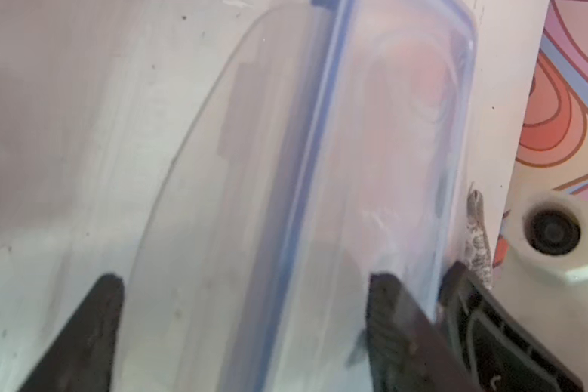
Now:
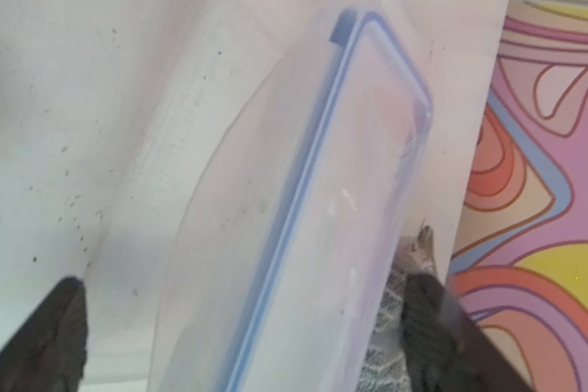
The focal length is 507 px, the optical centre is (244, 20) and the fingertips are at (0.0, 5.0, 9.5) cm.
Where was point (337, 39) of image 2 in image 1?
out of view
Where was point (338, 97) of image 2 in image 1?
[338, 67]
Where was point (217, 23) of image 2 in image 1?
out of view
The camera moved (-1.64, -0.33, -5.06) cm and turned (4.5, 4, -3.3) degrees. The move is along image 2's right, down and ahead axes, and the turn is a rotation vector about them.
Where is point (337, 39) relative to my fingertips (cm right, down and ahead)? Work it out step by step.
Same point in image 1: out of view, so can't triangulate
Depth by eye: about 13.4 cm
Right of the camera = (x - centre x) * depth / focal length = (337 - 244) * 13.4 / 507 = 2.5 cm
Down from the camera = (y - centre y) * depth / focal length = (39 - 20) * 13.4 / 507 = 0.5 cm
From the fingertips = (right, down, depth) - fingertips = (2.5, 0.5, 13.4) - (0.0, 5.0, 9.5) = (2.5, -4.5, 3.9) cm
Between the fingers? no
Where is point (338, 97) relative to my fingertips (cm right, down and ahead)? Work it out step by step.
Same point in image 1: (338, 67)
Lens distortion: small
Corrected for the turn = (338, 67) rotated by (-4.5, -4, 3.3) degrees = (299, 111)
Shift in x = 299 - 338 = -39 px
Pixels from centre = 299 - 244 = 55 px
Depth = (focal length * move right - pixels from centre * move ahead) / shift = (507 * (-1.64) - 55 * (-5.06)) / (-39) = (-831.48 - (-278.3)) / (-39) = -553.18 / (-39) = 14.2 cm
Right of the camera: about 2.6 cm
Down from the camera: about 2.0 cm
From the fingertips = (right, down, depth) - fingertips = (2.6, 2.0, 14.2) - (0.0, 5.0, 9.5) = (2.6, -3.0, 4.7) cm
Between the fingers? no
